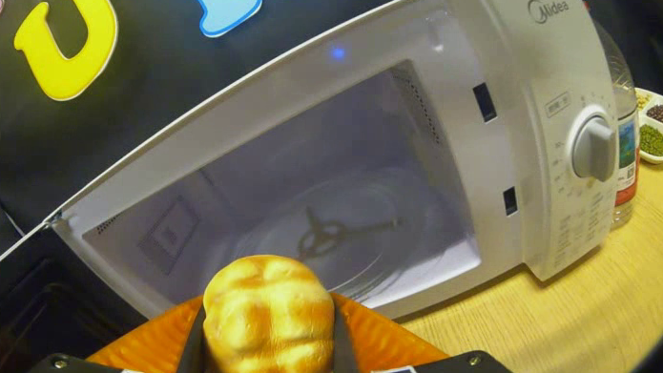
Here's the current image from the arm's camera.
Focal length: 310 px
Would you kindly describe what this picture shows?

A gripper holds a golden-brown bread roll in front of an open, empty white microwave on a wooden table, with a plastic bottle and a dish of what look like beans or grains to the right.

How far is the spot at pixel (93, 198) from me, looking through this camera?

0.155 m

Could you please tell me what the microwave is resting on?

The microwave is resting on a light wooden table.

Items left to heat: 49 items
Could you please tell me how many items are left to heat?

There are 49 items left to heat.

